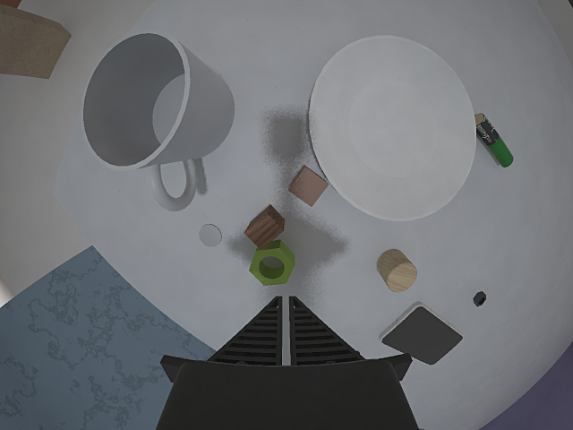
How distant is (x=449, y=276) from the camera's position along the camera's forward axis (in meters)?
0.236

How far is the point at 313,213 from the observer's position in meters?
0.218

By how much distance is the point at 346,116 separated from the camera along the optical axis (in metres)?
0.187

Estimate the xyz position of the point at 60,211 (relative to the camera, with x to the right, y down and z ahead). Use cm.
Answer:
(-180.9, -2.5, 123.0)

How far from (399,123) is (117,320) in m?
0.629

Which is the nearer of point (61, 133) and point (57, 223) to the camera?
point (61, 133)

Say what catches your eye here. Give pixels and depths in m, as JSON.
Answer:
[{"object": "mug", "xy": [149, 107], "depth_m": 0.181}, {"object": "plate", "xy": [392, 127], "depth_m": 0.189}, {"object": "phone", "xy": [422, 335], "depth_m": 0.254}, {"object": "cylinder", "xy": [397, 270], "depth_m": 0.196}, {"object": "nut", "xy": [269, 272], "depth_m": 0.227}, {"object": "block", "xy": [265, 227], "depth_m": 0.191}]

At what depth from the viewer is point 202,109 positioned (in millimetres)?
125

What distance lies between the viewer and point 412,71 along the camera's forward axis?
166 millimetres

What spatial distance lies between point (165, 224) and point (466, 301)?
408 mm

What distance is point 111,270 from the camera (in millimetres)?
478

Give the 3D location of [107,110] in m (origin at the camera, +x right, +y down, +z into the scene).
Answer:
(-0.136, -0.079, 0.127)

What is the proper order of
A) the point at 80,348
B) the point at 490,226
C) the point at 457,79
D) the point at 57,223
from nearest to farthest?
the point at 457,79 → the point at 490,226 → the point at 80,348 → the point at 57,223

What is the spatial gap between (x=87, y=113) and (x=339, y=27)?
22.4 centimetres

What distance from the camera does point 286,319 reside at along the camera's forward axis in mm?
256

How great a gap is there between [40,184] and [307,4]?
7.729 ft

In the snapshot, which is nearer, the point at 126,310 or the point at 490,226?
the point at 490,226

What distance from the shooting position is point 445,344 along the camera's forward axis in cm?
26.2
